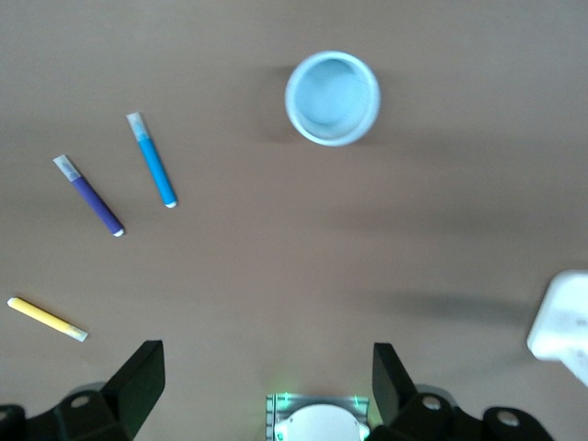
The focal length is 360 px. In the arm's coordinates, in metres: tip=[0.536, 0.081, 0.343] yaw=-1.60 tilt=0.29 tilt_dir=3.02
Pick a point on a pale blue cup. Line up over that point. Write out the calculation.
Pale blue cup: at (331, 97)
Where the gripper would land: (292, 165)
Gap right in the image ≈ 0.049 m
Gap up in the image ≈ 0.087 m
Image right, in the arm's axes = (cos(yaw), sin(yaw)) = (cos(-1.60), sin(-1.60)) = (-0.029, -1.000)
Image up, in the arm's axes = (-sin(yaw), cos(yaw)) = (1.000, -0.029)
Move = gap right × image right + gap up × image up = 0.049 × (-0.029, -1.000) + 0.087 × (1.000, -0.029) = (0.086, -0.052) m
New position = tip + move = (0.536, 0.081) + (0.086, -0.052) = (0.622, 0.029) m
Distance to move = √(0.086² + (-0.052)²) = 0.100 m
Lined up before the move (within 0.02 m)? 0.100 ≥ 0.02, so no
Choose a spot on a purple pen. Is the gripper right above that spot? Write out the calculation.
Purple pen: at (88, 195)
Where the gripper would land: (292, 165)
Gap right in the image ≈ -0.287 m
Gap up in the image ≈ -0.038 m
Image right, in the arm's axes = (cos(yaw), sin(yaw)) = (cos(-1.60), sin(-1.60)) = (-0.029, -1.000)
Image up, in the arm's axes = (-sin(yaw), cos(yaw)) = (1.000, -0.029)
Move = gap right × image right + gap up × image up = -0.287 × (-0.029, -1.000) + (-0.038) × (1.000, -0.029) = (-0.030, 0.288) m
New position = tip + move = (0.536, 0.081) + (-0.030, 0.288) = (0.506, 0.369) m
Distance to move = √((-0.030)² + 0.288²) = 0.290 m
Lined up (within 0.02 m)? 0.290 ≥ 0.02, so no
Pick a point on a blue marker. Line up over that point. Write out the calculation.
Blue marker: at (153, 161)
Where the gripper would land: (292, 165)
Gap right in the image ≈ -0.186 m
Gap up in the image ≈ 0.009 m
Image right, in the arm's axes = (cos(yaw), sin(yaw)) = (cos(-1.60), sin(-1.60)) = (-0.029, -1.000)
Image up, in the arm's axes = (-sin(yaw), cos(yaw)) = (1.000, -0.029)
Move = gap right × image right + gap up × image up = -0.186 × (-0.029, -1.000) + 0.009 × (1.000, -0.029) = (0.014, 0.186) m
New position = tip + move = (0.536, 0.081) + (0.014, 0.186) = (0.550, 0.267) m
Distance to move = √(0.014² + 0.186²) = 0.187 m
Lined up before the move (within 0.02 m)? 0.187 ≥ 0.02, so no
